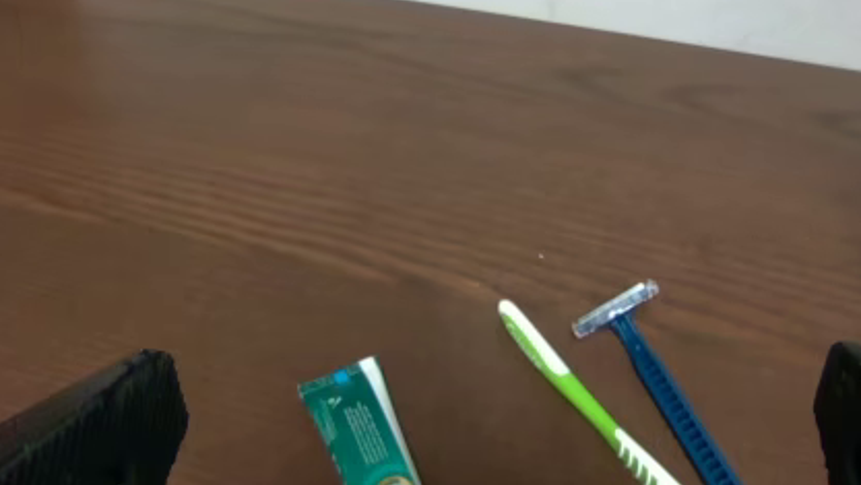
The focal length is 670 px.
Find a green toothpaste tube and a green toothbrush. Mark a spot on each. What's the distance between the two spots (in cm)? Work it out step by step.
Green toothpaste tube: at (347, 401), depth ≈ 26.4 cm
Green toothbrush: at (659, 483), depth ≈ 24.5 cm
Offset across the image ≈ 12.0 cm
Depth offset = 26.4 - 24.5 = 1.9 cm
Distance = sqrt(offset across the image^2 + depth offset^2) = sqrt(12.0^2 + 1.9^2) = 12.1 cm
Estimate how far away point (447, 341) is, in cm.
30.5
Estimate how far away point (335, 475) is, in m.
0.249
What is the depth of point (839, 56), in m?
0.580
